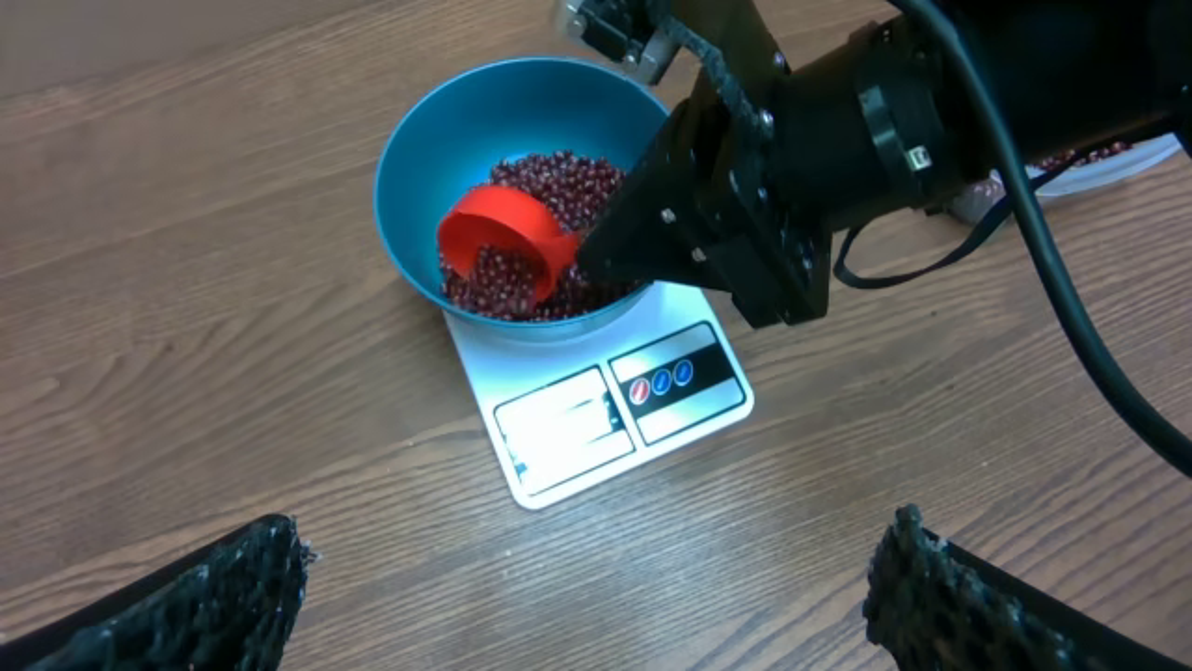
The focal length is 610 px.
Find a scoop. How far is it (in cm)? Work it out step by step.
Position in the image: (498, 237)
Edges: (450, 212), (563, 269)
Span in pixels = √((563 − 450)² + (269 − 212)²) = 127 px
Physical span ≈ 5.9 cm
Distance = focal length × physical span / span in pixels = 610 × 5.9 / 127 = 28.3 cm
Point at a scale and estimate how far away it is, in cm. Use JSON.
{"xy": [596, 420], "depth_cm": 35.1}
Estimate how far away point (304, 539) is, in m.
0.341
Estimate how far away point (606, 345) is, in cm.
36.4
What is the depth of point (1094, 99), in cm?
15.0
